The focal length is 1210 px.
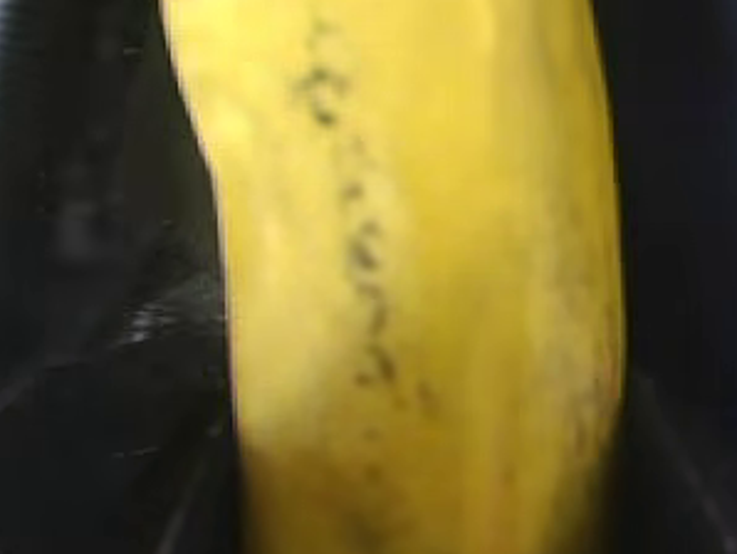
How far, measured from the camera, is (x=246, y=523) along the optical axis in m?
0.103

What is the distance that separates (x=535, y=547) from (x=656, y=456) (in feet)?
0.056

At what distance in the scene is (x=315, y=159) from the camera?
0.270 feet

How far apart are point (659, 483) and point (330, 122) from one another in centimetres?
4.1

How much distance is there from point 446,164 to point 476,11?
0.035 feet

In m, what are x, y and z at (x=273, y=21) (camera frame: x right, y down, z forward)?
(-0.006, -0.017, 0.082)

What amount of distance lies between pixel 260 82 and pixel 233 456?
0.034m

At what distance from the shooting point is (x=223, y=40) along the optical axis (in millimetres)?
84

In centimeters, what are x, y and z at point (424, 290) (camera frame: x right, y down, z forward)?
(0.4, 0.1, 8.2)

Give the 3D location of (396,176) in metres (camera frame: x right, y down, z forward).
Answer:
(0.002, -0.007, 0.082)

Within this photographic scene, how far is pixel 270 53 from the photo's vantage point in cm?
8.2

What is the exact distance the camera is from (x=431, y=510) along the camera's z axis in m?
0.085

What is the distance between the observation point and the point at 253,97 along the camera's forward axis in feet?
0.274

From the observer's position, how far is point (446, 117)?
0.082 meters

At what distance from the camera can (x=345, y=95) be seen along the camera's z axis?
82 millimetres

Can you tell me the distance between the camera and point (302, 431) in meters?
0.086
